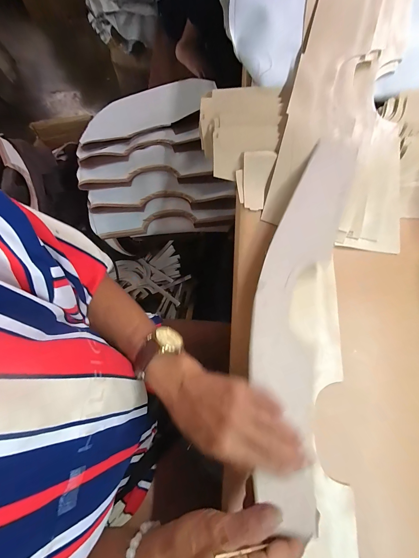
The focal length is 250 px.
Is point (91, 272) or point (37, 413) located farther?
point (91, 272)

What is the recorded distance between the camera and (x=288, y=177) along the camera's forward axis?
35.6 centimetres

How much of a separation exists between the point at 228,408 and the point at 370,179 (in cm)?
35.3

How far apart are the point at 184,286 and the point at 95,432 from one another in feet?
2.11

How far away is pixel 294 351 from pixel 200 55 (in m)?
1.01

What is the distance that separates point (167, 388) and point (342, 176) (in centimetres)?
35.1

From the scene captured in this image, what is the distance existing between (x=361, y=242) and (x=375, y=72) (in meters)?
0.26

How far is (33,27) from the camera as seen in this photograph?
1724mm

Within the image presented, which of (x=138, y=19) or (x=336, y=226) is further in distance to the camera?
(x=138, y=19)

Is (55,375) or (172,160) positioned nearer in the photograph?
(55,375)

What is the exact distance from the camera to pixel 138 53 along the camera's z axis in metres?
1.29

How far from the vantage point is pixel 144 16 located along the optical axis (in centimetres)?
115.1

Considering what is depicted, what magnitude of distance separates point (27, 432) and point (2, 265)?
3.88 inches

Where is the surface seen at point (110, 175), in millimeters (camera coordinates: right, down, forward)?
(-277, -290, 686)

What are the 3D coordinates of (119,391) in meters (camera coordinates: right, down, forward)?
(-0.084, 0.105, 0.229)

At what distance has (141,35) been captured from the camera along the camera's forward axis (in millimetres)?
1243

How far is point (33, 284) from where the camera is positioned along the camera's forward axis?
0.17m

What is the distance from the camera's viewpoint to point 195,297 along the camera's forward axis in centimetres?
82.7

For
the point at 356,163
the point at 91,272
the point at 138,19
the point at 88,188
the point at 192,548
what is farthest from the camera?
the point at 138,19

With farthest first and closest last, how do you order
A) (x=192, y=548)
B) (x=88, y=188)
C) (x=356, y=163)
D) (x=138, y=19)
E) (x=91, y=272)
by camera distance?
(x=138, y=19) → (x=88, y=188) → (x=356, y=163) → (x=91, y=272) → (x=192, y=548)

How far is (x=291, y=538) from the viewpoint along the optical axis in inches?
7.81

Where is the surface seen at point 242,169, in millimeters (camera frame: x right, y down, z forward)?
(51, -167, 376)

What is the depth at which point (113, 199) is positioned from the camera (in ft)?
2.19
